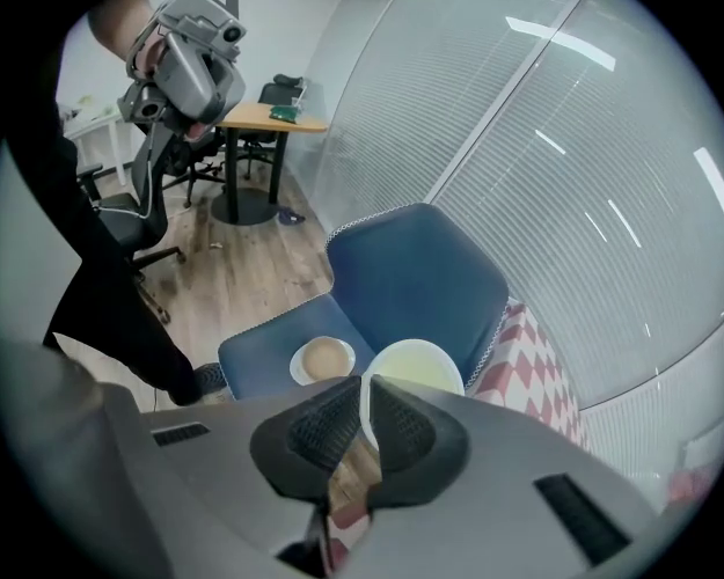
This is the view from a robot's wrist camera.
Prompt: Need depth of the chair seat at (269,354) from the camera. [meters] No need to be exact.
Response: From where the picture was taken, the chair seat at (269,354) is about 0.42 metres away.

Prompt: Need depth of the spot at (207,206) from the camera. [meters] No need to be exact.
Response: From where the picture was taken, the spot at (207,206) is about 1.11 metres away.

Prompt: Need depth of the spot at (373,184) from the camera. [meters] No need to be exact.
Response: From where the picture was taken, the spot at (373,184) is about 0.97 metres away.

Prompt: Need depth of the spot at (483,371) from the camera. [meters] No need to be exact.
Response: From where the picture was taken, the spot at (483,371) is about 0.31 metres away.

Prompt: Need depth of the spot at (283,242) from the camera. [meters] No need to be exact.
Response: From where the picture was taken, the spot at (283,242) is about 1.25 metres away.

Prompt: Need depth of the spot at (466,239) from the camera. [meters] No need to be exact.
Response: From where the picture was taken, the spot at (466,239) is about 0.33 metres away.

